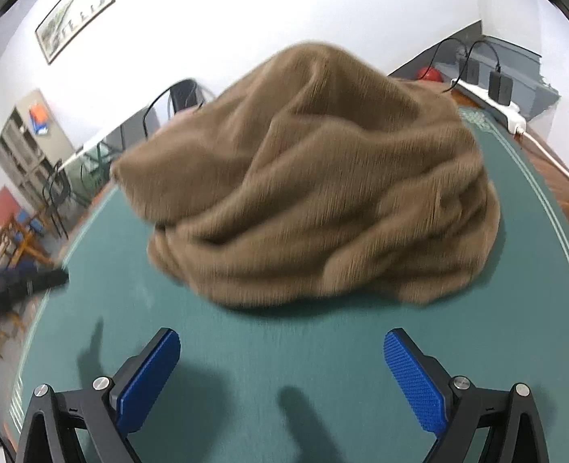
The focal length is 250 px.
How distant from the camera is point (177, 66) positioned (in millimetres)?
1535

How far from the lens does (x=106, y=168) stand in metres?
1.903

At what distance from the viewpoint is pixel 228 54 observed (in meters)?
1.482

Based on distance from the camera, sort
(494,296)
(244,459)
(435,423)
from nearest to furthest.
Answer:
(435,423), (244,459), (494,296)

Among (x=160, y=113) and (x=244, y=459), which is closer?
(x=244, y=459)

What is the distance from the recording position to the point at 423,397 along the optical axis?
0.064m

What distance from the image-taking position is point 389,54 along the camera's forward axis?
136.2 centimetres

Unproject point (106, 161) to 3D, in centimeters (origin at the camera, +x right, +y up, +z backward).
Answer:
(-165.5, 70.6, -184.1)

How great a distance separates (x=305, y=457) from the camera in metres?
0.106

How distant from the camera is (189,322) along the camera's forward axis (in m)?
0.191

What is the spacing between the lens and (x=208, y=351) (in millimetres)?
170

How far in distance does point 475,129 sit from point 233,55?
69.40 inches

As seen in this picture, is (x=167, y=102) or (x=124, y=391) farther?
(x=167, y=102)

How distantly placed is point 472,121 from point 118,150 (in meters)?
2.393

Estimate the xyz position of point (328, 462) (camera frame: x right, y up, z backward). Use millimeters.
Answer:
(28, -139, -101)

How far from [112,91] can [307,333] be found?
2.590 metres

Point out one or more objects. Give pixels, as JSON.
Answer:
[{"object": "fleece", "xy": [318, 183]}]

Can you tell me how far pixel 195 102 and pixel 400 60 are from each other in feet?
5.235
